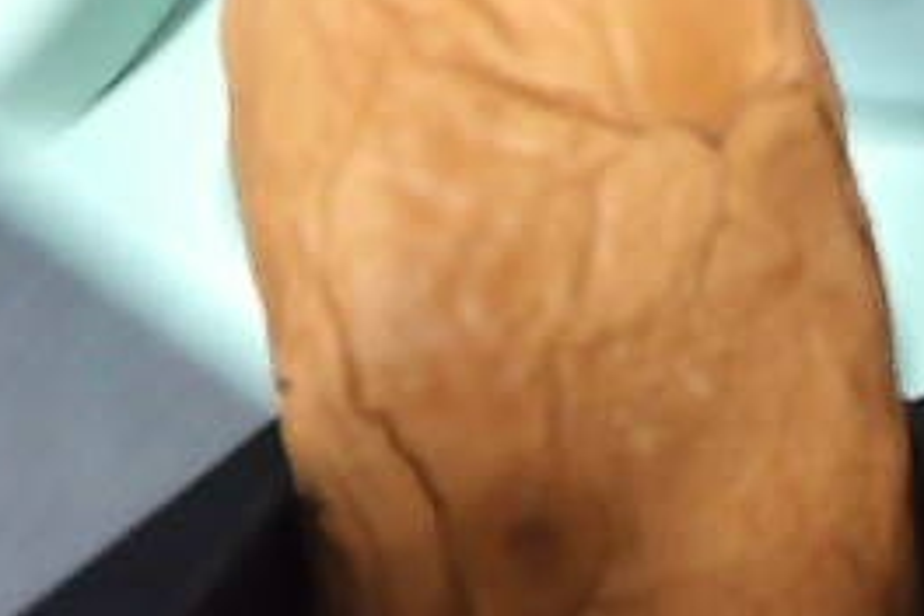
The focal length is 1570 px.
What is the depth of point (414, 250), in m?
0.104
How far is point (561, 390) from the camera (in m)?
0.103
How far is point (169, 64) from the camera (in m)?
0.301
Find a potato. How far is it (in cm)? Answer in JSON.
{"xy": [568, 334], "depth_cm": 10.3}
